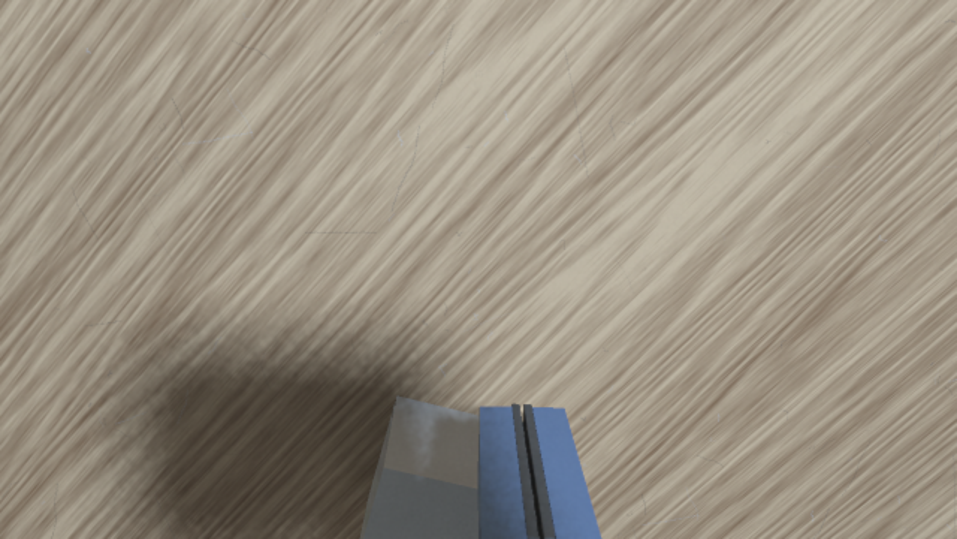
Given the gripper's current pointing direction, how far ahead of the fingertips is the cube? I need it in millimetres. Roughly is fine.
6
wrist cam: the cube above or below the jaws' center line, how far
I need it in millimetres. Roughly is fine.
13 down
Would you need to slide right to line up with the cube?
no
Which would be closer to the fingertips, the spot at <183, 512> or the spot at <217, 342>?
spot at <217, 342>
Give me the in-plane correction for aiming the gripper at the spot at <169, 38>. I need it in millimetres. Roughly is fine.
74 left / 75 up
